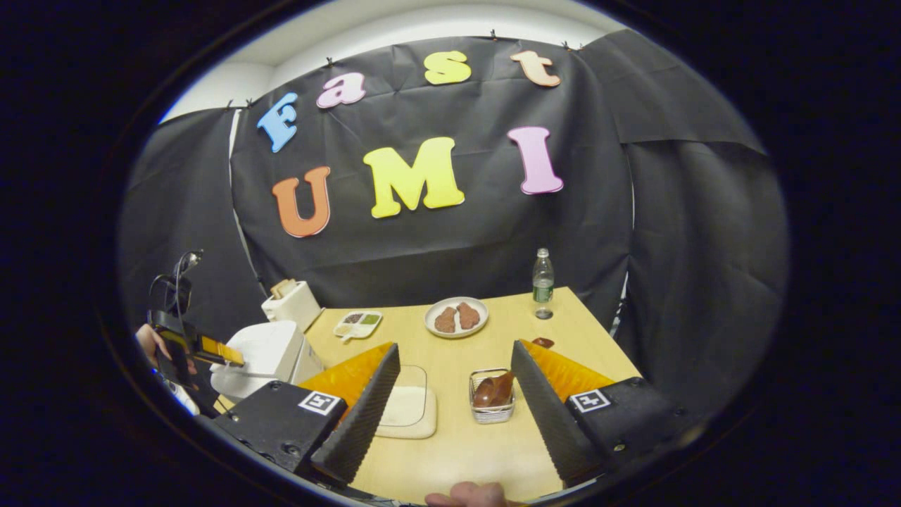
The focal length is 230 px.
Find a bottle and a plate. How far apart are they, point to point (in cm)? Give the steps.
Bottle: at (543, 273), depth ≈ 56.7 cm
Plate: at (452, 301), depth ≈ 75.1 cm
Offset in the image plane ≈ 26.9 cm
Depth offset = 75.1 - 56.7 = 18.4 cm
Total distance = √(offset in the image plane² + depth offset²) = √(26.9² + 18.4²) = 32.6 cm
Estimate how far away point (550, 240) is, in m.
0.81
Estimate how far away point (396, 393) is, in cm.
38.8
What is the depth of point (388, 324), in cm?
69.8
